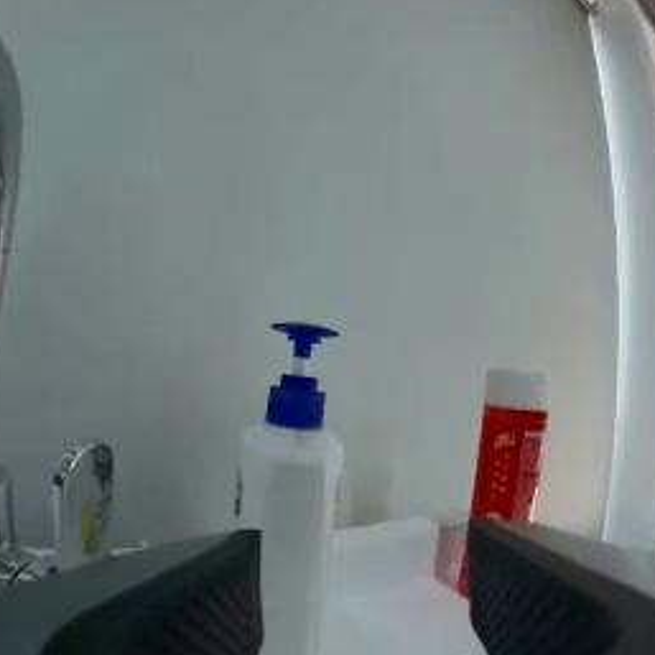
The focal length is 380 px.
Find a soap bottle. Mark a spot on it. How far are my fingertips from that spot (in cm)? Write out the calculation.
Where the fingertips would meet: at (391, 513), depth ≈ 11.0 cm
Soap bottle: at (294, 508), depth ≈ 15.7 cm
Ahead = object depth − fingertip depth = 15.7 − 11.0 = 4.7 cm
Right of the fingertips ≈ -3.9 cm
Down from the fingertips ≈ 2.1 cm
Distance = √(ahead² + right² + down²) = √(4.7² + (-3.9)² + 2.1²) = 6.5 cm
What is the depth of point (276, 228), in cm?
43.4
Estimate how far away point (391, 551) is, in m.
0.322
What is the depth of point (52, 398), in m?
0.297
